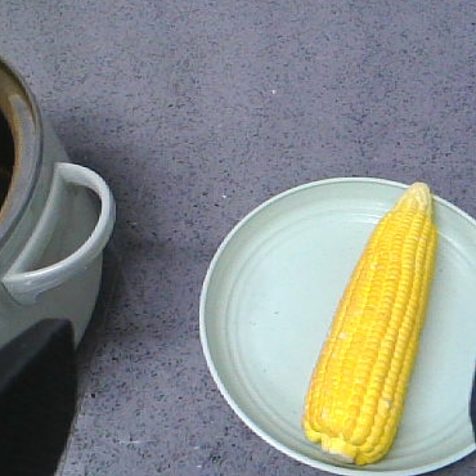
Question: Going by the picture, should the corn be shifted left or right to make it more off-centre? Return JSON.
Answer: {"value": "right"}

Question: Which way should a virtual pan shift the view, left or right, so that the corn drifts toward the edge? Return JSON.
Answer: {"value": "left"}

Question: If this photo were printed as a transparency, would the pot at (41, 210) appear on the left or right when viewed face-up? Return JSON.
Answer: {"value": "left"}

